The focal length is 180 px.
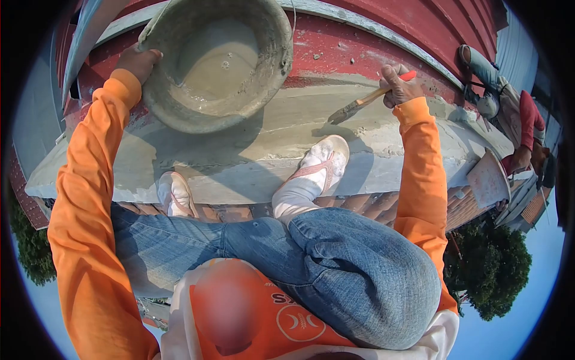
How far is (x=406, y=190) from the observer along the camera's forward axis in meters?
0.295

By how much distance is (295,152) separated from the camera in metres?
0.409

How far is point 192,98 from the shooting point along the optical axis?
1.038ft

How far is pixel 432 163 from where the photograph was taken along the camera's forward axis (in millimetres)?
235

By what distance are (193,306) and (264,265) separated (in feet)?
0.376

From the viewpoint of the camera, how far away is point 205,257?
0.265 metres

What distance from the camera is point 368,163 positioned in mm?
437

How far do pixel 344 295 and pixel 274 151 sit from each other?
336 millimetres

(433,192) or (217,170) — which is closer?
(433,192)

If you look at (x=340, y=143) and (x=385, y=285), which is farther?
(x=340, y=143)

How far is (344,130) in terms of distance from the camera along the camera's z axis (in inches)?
18.01

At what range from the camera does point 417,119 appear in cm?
23.1

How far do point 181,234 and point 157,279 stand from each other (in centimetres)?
9.1

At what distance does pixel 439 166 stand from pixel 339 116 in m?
0.216

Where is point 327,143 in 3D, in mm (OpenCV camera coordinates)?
(78, -86, 369)

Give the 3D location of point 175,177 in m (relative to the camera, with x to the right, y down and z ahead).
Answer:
(-0.288, -0.019, 0.398)

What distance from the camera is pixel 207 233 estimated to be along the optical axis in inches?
12.29

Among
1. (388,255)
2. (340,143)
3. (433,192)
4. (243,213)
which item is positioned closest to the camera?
(388,255)

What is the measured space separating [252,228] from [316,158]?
192mm

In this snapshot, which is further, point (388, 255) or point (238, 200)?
point (238, 200)

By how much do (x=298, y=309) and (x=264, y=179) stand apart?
344mm

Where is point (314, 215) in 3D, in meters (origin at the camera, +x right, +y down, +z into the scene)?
(0.037, 0.046, 0.279)

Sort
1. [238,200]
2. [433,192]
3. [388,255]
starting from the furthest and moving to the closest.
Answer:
1. [238,200]
2. [433,192]
3. [388,255]
